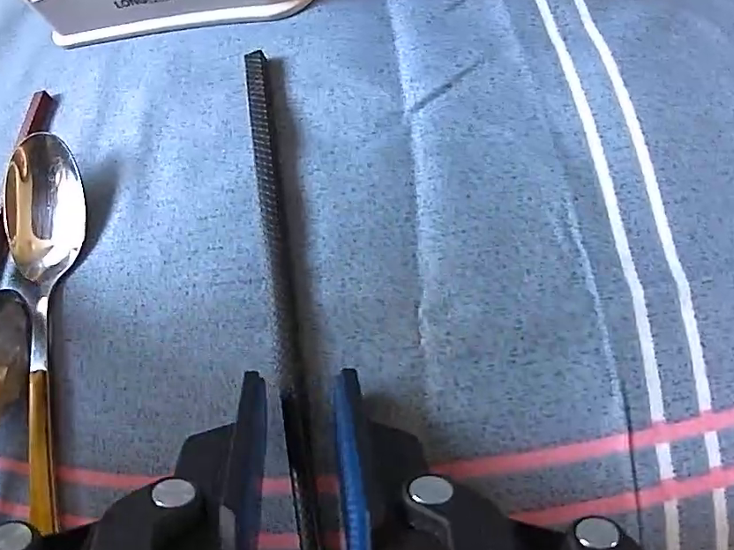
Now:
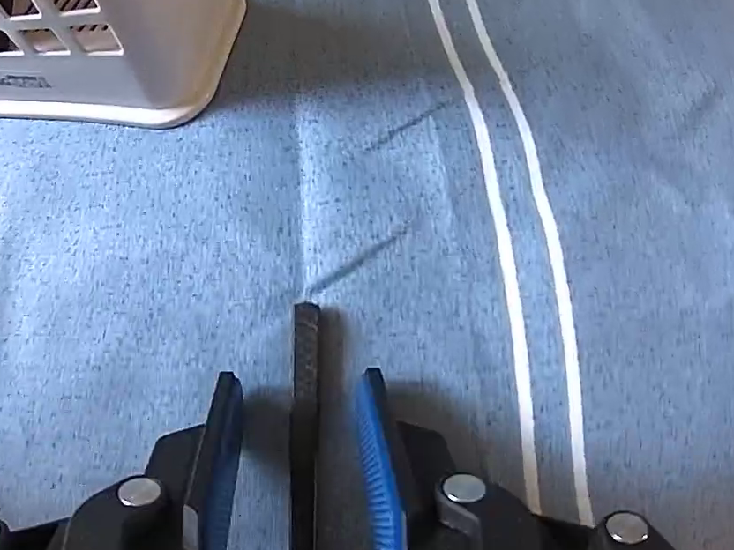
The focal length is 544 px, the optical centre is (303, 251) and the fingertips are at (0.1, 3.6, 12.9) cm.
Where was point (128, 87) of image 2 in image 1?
out of view
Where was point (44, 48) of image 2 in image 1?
out of view
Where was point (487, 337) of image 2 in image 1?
[563, 133]
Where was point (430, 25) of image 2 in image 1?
out of view
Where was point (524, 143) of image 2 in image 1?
out of view
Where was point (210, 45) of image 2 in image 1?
out of view
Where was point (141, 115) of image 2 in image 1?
[259, 10]
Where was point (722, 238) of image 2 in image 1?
out of view
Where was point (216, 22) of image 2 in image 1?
out of view
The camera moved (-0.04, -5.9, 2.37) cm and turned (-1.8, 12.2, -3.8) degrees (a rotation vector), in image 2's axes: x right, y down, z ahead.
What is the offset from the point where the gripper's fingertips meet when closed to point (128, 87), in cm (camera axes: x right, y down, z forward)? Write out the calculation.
Match in image 1: out of view, so can't triangulate
Estimated depth ≈ 15.1 cm
Right of the camera ≈ -5.2 cm
Down from the camera ≈ -4.9 cm
Offset = (right, down, depth) − fingertips = (-5.2, -4.9, 15.1) − (0.1, 3.6, 12.9) = (-5.3, -8.5, 2.2) cm
Is that point where the fingertips would close? no
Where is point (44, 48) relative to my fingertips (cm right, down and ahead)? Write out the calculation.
Match in image 1: out of view, so can't triangulate
Estimated depth ≈ 13.8 cm
Right of the camera ≈ -7.6 cm
Down from the camera ≈ -5.9 cm
Offset = (right, down, depth) − fingertips = (-7.6, -5.9, 13.8) − (0.1, 3.6, 12.9) = (-7.7, -9.5, 0.9) cm
Is that point where the fingertips would close? no
